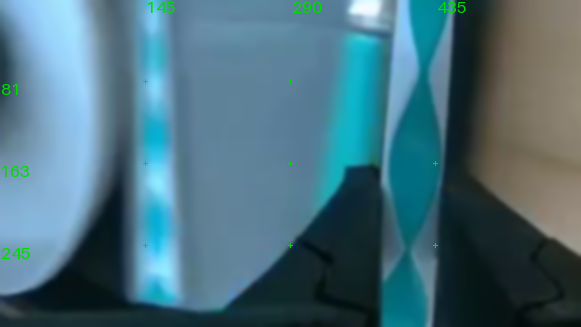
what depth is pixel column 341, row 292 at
6.4 cm.
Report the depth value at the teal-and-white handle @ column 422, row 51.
9.2 cm.
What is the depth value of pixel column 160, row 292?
25.2 cm.
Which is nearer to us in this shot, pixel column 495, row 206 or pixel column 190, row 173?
Pixel column 495, row 206.
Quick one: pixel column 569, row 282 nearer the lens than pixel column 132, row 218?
Yes.
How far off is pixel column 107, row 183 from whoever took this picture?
26.3 cm.
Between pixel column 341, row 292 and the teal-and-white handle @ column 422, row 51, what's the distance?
4.6 cm.
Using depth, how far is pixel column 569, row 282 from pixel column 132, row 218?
21.3 cm.
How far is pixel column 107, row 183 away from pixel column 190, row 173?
5.2 cm.
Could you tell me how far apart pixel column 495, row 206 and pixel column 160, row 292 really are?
19.3 cm.
